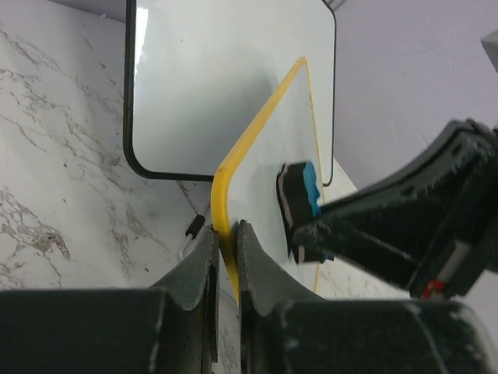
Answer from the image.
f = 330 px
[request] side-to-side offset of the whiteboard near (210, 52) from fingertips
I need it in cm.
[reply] left 1.9 centimeters
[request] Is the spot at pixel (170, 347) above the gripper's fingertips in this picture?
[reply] no
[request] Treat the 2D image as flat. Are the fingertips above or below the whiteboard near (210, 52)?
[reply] below
